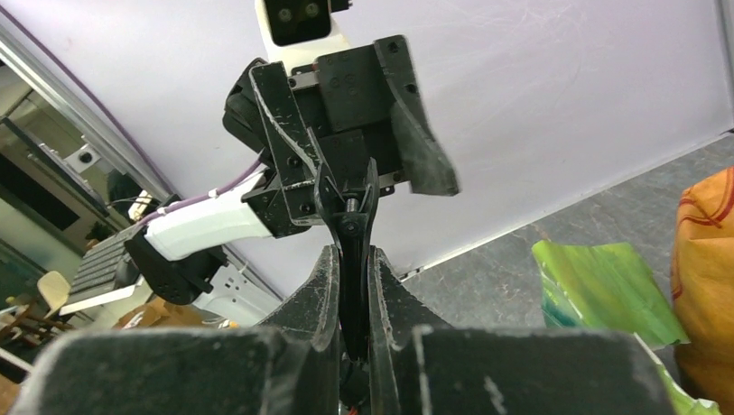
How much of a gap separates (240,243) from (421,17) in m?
0.625

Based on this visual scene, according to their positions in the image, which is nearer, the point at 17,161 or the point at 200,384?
the point at 200,384

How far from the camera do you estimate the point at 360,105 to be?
253mm

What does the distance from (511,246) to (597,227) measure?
0.146 metres

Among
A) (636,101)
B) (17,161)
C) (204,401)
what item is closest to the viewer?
(204,401)

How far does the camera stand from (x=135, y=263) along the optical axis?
486mm

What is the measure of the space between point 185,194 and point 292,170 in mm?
691

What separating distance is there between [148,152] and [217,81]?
228 millimetres

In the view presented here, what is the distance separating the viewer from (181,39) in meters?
0.659

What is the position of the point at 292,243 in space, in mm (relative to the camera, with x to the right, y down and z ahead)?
(-174, 84, 910)

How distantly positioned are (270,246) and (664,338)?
766 mm

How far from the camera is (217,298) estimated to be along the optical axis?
0.524 meters

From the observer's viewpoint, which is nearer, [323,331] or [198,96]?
[323,331]

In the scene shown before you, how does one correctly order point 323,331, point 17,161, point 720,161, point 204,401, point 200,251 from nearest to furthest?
point 204,401, point 323,331, point 200,251, point 720,161, point 17,161

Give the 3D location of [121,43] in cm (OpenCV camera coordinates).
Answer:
(-43.1, -28.8, 67.0)

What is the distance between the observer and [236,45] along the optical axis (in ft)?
2.159

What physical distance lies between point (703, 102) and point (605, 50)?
0.207 meters

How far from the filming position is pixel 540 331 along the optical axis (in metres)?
0.034

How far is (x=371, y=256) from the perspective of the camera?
0.426 ft

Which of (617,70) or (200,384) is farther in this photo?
(617,70)

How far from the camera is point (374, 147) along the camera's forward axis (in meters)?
0.263

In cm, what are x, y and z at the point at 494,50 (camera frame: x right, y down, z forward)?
(21.2, -26.3, 65.0)

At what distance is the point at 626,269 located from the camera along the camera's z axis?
39.4cm
